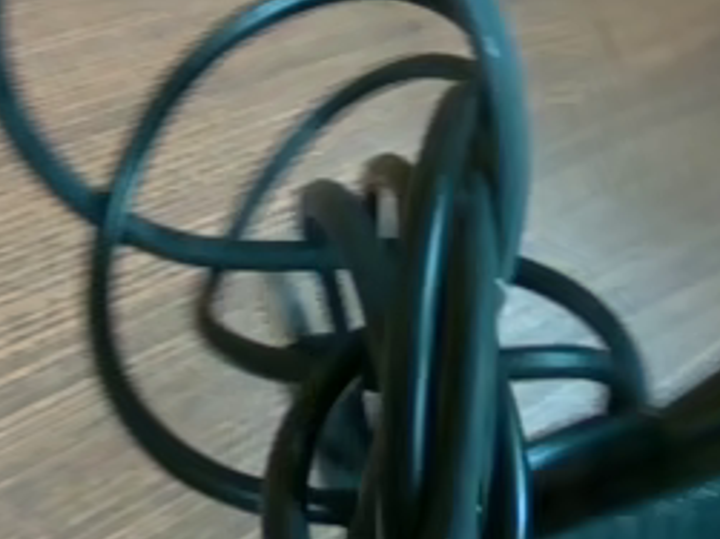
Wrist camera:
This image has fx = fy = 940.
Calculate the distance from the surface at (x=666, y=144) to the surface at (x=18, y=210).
0.272 metres.

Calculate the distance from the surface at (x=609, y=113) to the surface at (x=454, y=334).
0.339 metres.

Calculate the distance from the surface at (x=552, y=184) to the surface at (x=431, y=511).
0.311 metres.

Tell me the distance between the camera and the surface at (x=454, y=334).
0.086 metres.

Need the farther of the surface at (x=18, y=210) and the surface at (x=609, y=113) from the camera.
The surface at (x=609, y=113).

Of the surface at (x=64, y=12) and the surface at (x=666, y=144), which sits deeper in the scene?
The surface at (x=666, y=144).

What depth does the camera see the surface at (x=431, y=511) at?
0.079 metres.

